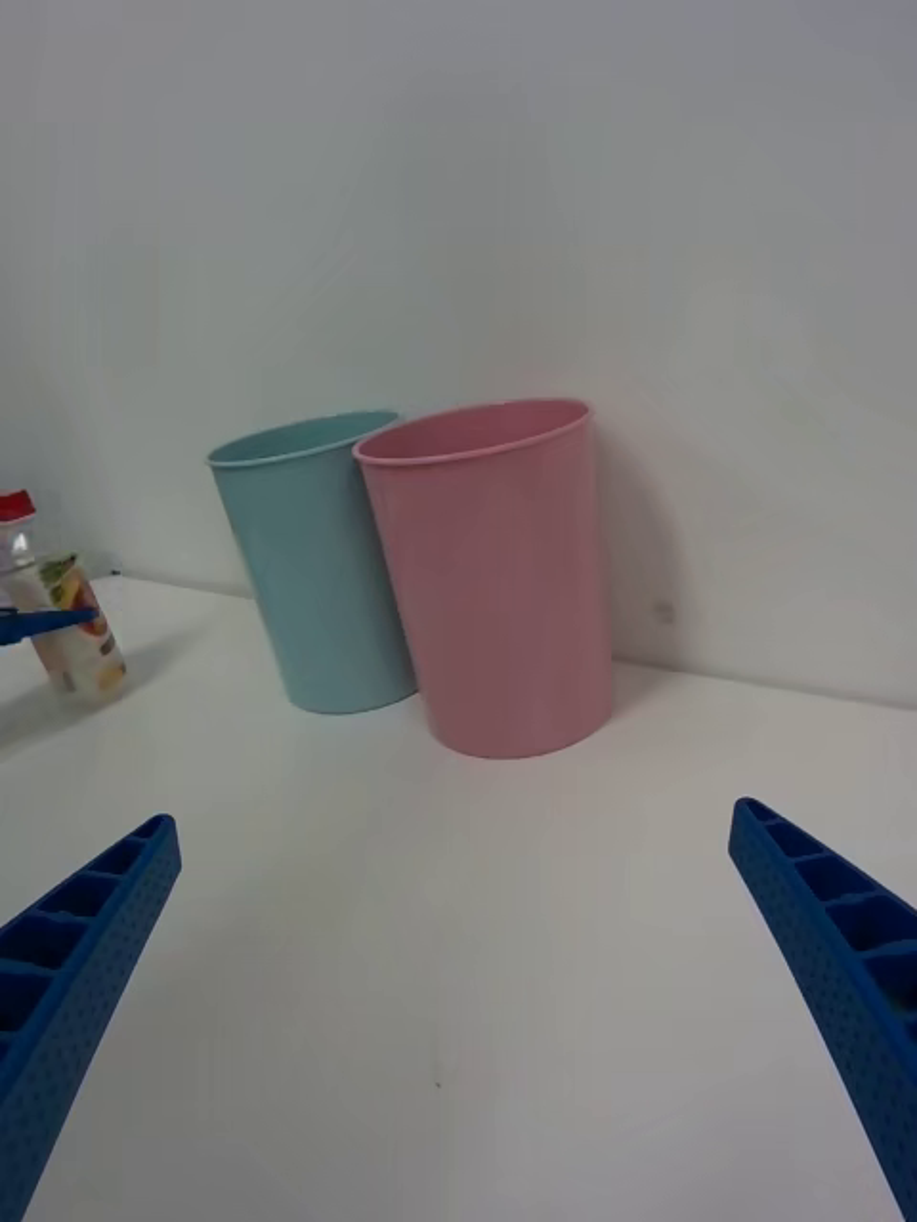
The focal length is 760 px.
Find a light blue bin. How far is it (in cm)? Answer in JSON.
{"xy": [316, 562], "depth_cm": 57.1}
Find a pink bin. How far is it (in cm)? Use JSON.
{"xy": [495, 573], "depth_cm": 47.0}
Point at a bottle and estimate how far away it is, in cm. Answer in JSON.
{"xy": [67, 640], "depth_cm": 71.2}
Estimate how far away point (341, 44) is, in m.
0.540
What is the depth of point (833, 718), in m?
0.506
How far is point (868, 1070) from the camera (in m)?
0.097
